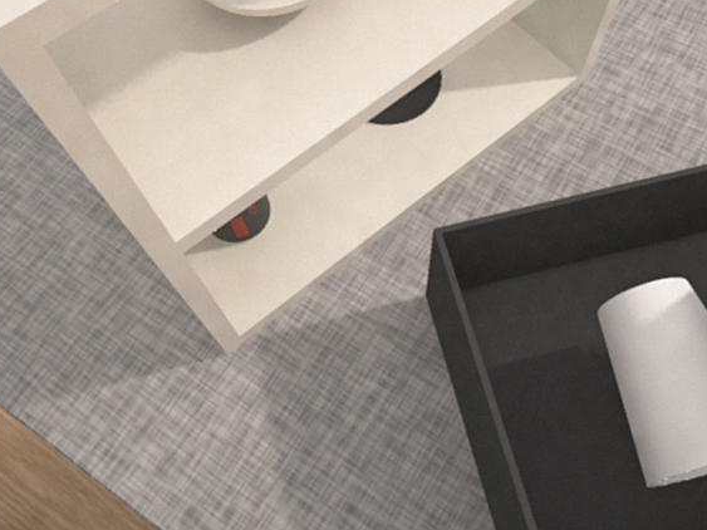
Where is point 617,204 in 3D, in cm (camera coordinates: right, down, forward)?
(17.0, -3.9, 45.8)

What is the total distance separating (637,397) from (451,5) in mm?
256

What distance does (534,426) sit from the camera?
1.651 feet

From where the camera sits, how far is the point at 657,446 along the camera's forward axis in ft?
1.333

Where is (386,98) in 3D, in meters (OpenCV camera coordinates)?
(0.019, -0.095, 0.402)

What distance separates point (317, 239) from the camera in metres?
0.553

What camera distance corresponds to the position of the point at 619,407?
1.657 feet

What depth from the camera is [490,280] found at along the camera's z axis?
53.9 centimetres

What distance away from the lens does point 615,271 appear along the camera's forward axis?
1.781 ft

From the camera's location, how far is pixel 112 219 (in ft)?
1.919

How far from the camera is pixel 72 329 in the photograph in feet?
1.805

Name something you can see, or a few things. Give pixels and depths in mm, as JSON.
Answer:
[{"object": "cup", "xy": [685, 386], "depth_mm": 402}]
